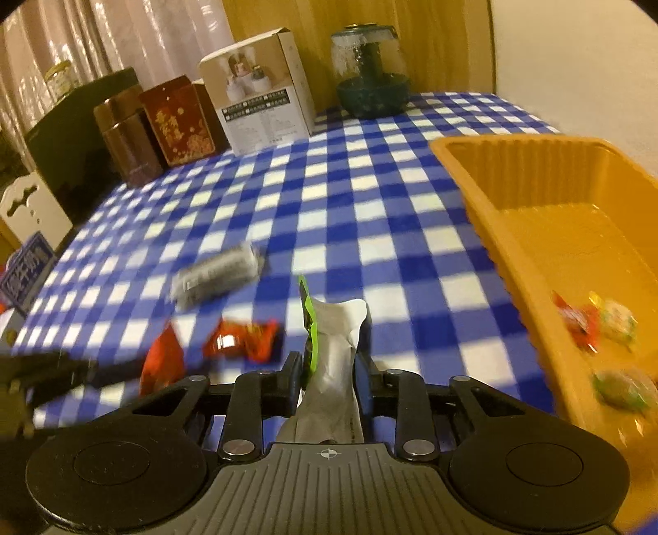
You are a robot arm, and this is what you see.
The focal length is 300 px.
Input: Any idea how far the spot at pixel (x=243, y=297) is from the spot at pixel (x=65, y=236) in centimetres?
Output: 151.5 cm
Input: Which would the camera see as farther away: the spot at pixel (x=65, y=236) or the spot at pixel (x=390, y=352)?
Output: the spot at pixel (x=65, y=236)
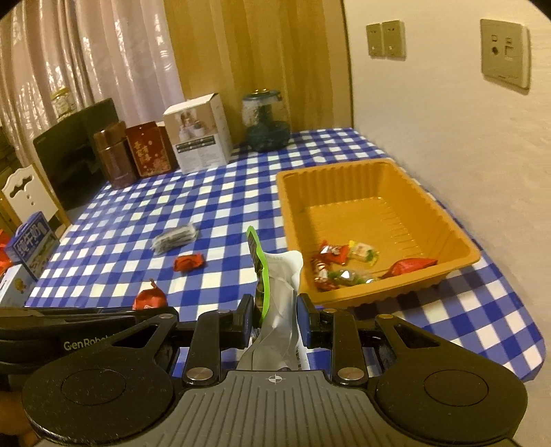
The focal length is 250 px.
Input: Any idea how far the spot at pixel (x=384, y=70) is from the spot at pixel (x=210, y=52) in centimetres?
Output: 47.3 cm
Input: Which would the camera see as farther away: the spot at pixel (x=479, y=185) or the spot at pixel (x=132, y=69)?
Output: the spot at pixel (x=132, y=69)
